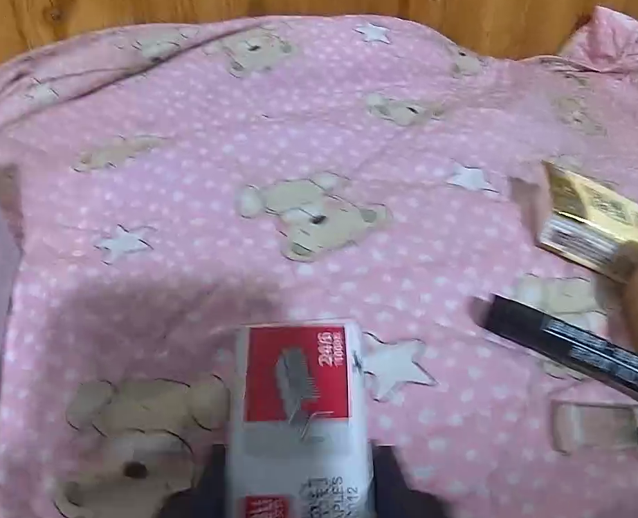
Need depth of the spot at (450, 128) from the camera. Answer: about 10.0 inches
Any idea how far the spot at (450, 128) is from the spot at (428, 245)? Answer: about 4.4 inches
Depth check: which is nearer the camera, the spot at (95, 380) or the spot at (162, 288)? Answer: the spot at (95, 380)
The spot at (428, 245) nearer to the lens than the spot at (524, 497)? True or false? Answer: false
